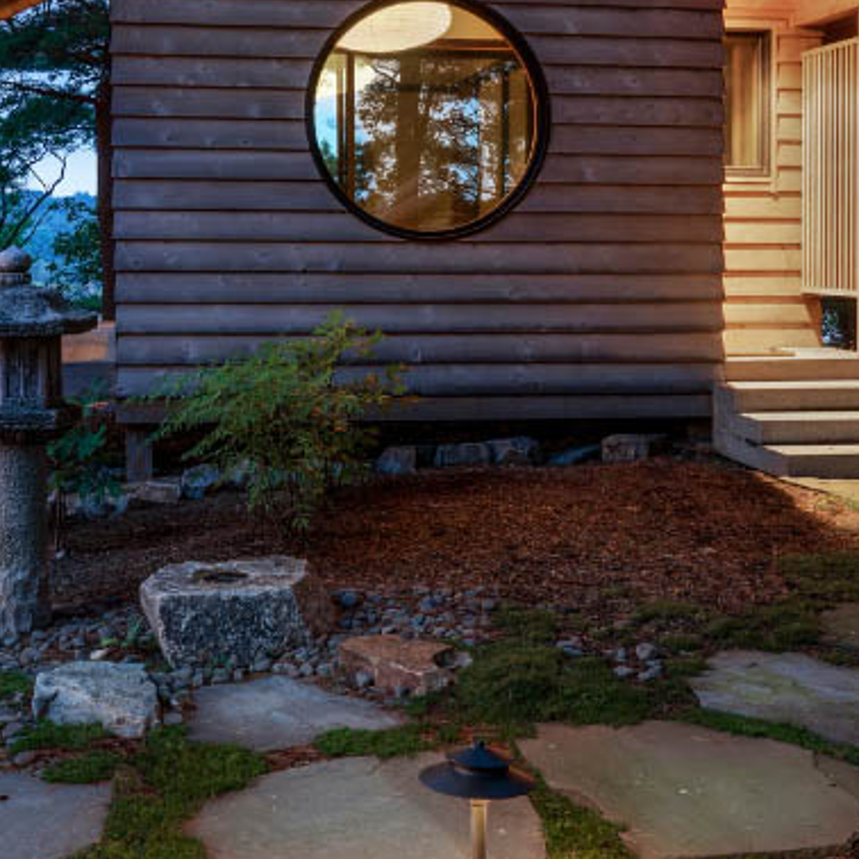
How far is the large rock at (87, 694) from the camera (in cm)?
383.6
